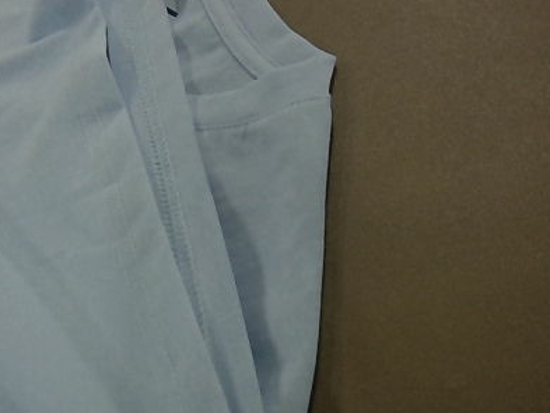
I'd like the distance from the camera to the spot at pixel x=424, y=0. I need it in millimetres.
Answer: 254
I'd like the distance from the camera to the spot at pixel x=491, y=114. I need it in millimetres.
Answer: 221
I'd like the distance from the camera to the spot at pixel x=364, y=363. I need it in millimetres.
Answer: 193
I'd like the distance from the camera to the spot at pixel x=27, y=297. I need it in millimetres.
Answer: 240
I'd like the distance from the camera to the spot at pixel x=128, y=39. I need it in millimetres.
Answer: 292
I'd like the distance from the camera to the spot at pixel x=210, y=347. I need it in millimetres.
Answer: 209
